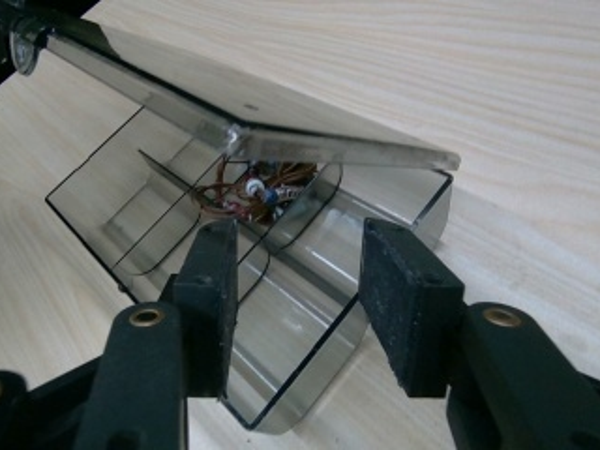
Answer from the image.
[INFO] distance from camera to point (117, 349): 5.9 cm
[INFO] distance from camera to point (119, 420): 4.7 cm
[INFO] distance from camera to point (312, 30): 31.6 cm
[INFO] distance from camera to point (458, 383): 7.4 cm
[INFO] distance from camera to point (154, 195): 26.5 cm
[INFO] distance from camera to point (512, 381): 5.8 cm
